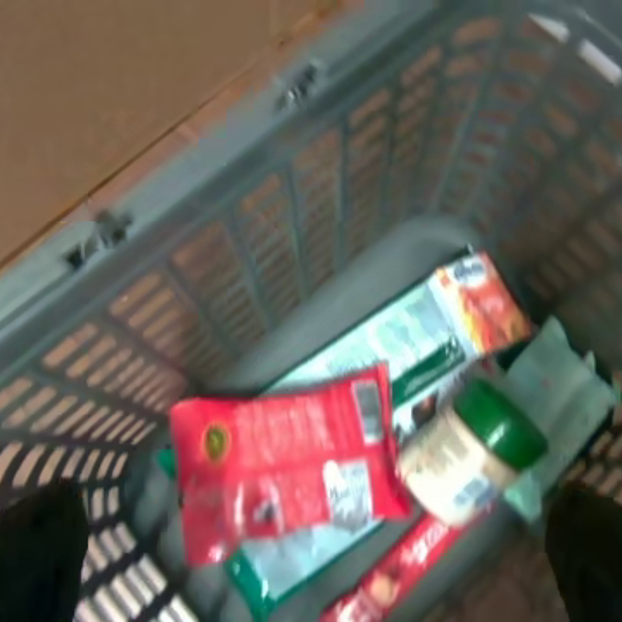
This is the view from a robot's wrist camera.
Left or right: where is the orange-printed packet near (469, 287) relative to the jaws?
Right, judging by the image.
Q: lateral offset of the red foil packet near (284, 456) from the end effector's fingertips.
21 millimeters left or so.
Tell me if the printed barcode near (365, 389) is further right than the fingers.
Yes.
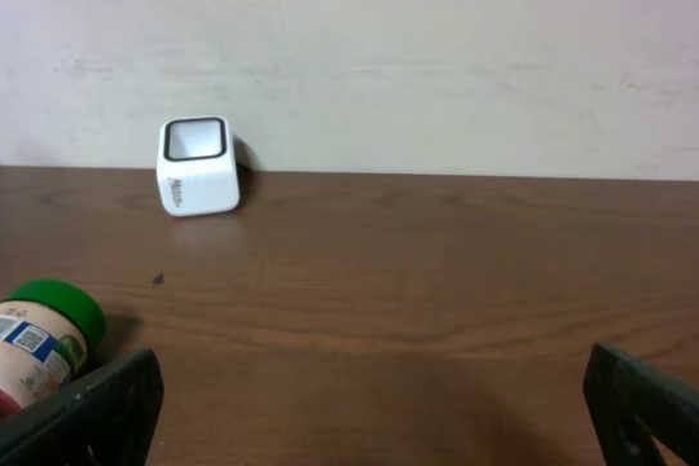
Left or right: where is the jar near (27, 344) relative to the jaws?
Left, judging by the image.
